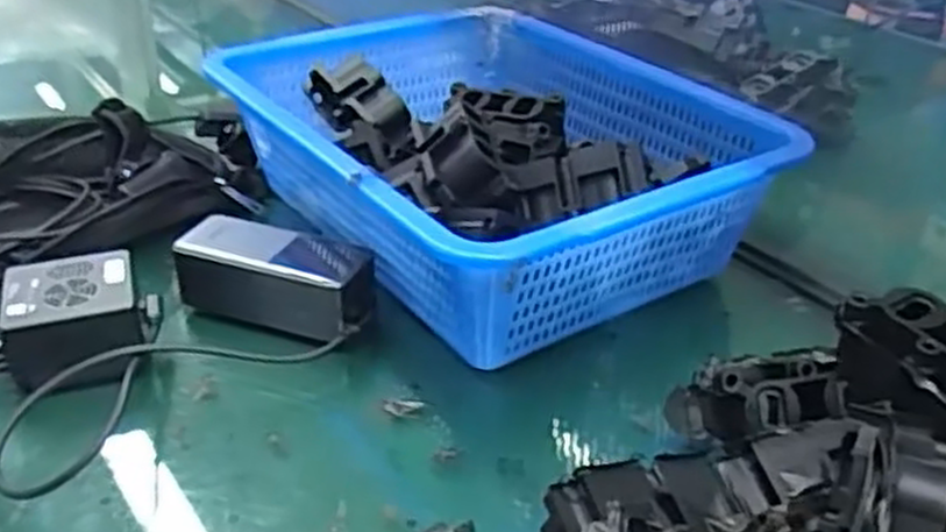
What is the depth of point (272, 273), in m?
0.606
